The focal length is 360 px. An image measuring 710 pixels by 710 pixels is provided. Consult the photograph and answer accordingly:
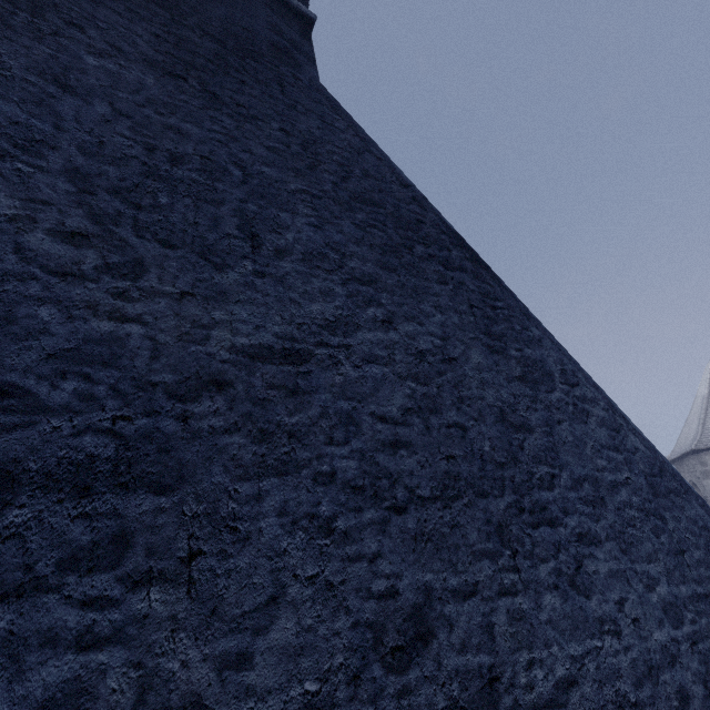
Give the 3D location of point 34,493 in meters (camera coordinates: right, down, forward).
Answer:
(-1.28, 0.55, 1.42)

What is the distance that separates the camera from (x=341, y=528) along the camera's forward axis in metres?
1.87

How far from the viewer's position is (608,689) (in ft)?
7.07

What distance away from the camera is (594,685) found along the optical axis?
2.12 metres

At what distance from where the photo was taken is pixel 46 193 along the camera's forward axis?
6.21ft

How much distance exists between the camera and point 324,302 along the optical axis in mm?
2453

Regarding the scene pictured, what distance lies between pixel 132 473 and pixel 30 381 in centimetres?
59

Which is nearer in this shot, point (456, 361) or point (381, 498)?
point (381, 498)

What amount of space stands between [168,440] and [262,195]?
1.85m

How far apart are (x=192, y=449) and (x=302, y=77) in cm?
369

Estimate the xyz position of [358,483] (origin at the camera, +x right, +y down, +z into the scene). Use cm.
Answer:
(2, 73, 202)

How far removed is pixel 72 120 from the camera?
214cm

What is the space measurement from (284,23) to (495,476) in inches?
195

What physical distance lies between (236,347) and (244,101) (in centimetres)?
228

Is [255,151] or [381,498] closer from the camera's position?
[381,498]

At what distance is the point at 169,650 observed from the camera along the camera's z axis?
140 cm

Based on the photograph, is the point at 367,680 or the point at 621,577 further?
the point at 621,577

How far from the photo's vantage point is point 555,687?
2014mm

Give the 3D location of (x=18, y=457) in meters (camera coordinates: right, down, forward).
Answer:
(-1.36, 0.42, 1.44)

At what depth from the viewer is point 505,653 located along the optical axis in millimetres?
1965

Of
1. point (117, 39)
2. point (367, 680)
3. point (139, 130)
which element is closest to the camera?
point (367, 680)

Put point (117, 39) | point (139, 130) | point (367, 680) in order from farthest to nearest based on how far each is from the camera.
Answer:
point (117, 39), point (139, 130), point (367, 680)

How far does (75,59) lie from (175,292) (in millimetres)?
1791
